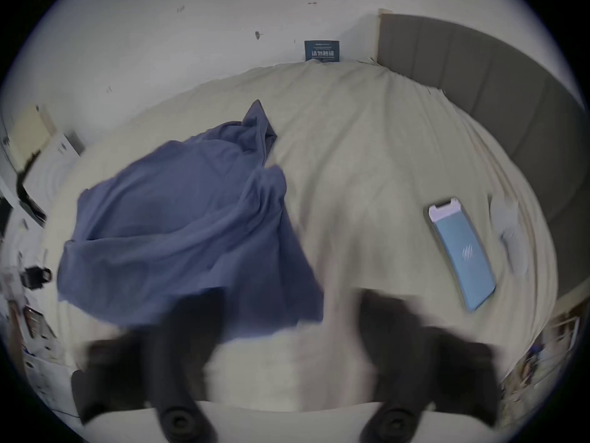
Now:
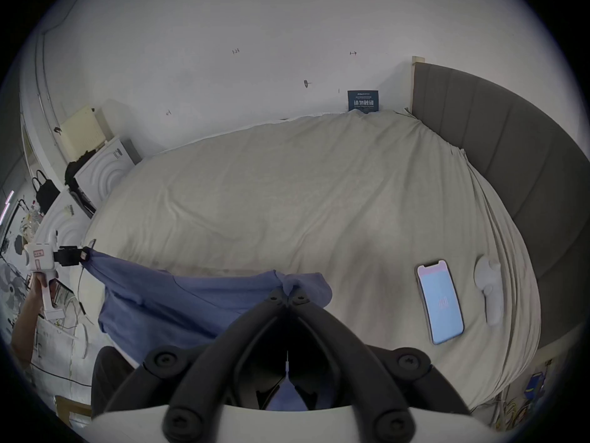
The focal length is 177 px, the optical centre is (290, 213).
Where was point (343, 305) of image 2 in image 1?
[333, 277]
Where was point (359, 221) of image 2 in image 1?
[333, 153]
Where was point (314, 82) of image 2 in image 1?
[267, 33]
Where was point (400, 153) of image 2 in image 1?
[371, 89]
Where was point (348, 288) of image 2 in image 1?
[336, 249]
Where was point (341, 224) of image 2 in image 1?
[309, 159]
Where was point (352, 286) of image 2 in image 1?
[341, 244]
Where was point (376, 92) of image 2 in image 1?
[336, 43]
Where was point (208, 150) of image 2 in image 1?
[147, 118]
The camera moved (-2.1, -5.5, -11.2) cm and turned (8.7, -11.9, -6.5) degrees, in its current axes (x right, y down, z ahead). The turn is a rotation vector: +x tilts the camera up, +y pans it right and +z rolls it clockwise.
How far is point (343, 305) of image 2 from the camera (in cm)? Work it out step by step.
In image 1: (333, 277)
Lens distortion: too large to triangulate
Depth ≈ 25.1 cm
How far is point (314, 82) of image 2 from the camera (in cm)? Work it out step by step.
In image 1: (267, 33)
Lens distortion: too large to triangulate
Depth ≈ 78.4 cm
